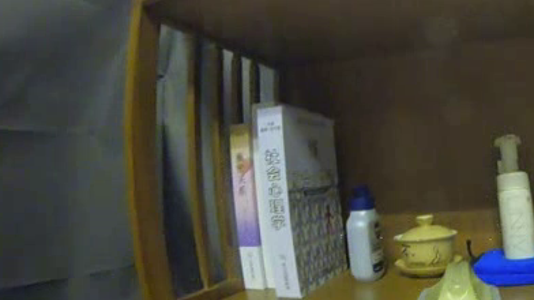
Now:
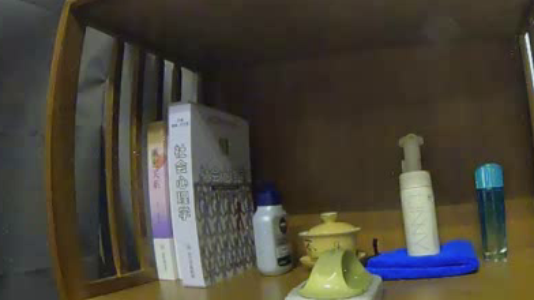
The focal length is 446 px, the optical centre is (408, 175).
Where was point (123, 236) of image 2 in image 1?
[207, 245]
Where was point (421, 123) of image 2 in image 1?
[514, 121]
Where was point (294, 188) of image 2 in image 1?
[382, 189]
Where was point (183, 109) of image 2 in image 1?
[272, 113]
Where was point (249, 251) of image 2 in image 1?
[341, 257]
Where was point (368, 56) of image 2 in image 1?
[456, 51]
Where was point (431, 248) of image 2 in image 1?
[529, 251]
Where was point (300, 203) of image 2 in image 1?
[389, 205]
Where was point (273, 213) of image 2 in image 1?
[367, 218]
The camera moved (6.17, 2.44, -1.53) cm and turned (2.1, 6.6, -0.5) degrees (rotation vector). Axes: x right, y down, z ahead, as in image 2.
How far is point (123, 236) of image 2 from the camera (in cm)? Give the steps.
Match in image 1: (207, 245)
Lens distortion: too large to triangulate
Estimated depth ≈ 46.7 cm
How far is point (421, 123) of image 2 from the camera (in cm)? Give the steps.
Match in image 1: (514, 121)
Lens distortion: too large to triangulate
Estimated depth ≈ 67.8 cm
